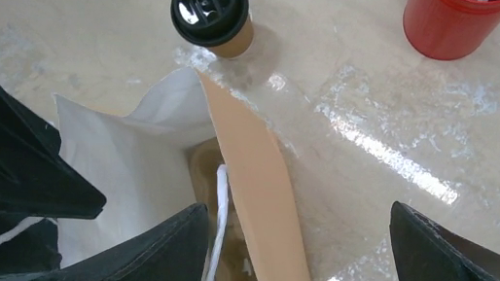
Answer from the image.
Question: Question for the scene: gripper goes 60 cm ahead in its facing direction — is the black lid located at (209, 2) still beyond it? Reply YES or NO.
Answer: NO

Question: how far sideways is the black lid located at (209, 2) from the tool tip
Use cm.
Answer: Left by 10.0 cm

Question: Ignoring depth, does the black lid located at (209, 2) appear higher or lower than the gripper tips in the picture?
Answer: Higher

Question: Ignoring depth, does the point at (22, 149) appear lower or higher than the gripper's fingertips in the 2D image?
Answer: Higher

